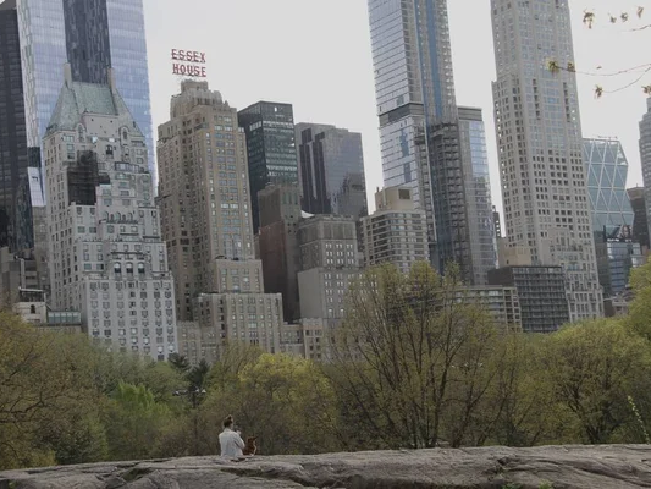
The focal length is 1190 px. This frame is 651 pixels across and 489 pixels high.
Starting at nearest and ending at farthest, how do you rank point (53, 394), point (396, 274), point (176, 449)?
point (53, 394), point (396, 274), point (176, 449)

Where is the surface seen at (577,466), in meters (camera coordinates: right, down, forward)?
(5.27, 4.65, 24.85)

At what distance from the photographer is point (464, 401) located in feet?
175

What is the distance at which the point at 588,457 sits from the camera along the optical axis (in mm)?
25407

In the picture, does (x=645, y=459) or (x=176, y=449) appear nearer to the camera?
(x=645, y=459)

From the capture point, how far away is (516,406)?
55.7m

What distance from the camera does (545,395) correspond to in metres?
57.6

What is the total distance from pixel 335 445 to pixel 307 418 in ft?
13.4

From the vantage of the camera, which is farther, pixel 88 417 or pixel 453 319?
pixel 88 417

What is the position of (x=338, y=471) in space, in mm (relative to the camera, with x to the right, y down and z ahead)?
(281, 4741, 24812)

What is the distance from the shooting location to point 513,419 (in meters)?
55.7

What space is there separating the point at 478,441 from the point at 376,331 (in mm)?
7184

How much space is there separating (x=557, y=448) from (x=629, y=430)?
35467mm

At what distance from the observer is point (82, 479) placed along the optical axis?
81.6 ft

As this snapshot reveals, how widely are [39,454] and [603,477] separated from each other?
32.7 meters

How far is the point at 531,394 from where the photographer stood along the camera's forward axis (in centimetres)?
5607

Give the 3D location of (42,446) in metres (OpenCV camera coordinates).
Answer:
(-14.71, 10.49, 61.60)

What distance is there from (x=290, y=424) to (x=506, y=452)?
4208 centimetres

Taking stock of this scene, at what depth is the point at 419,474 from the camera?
24636mm

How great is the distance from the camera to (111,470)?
84.4ft

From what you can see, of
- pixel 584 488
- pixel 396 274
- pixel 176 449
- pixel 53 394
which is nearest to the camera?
pixel 584 488

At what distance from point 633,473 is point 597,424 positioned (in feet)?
130
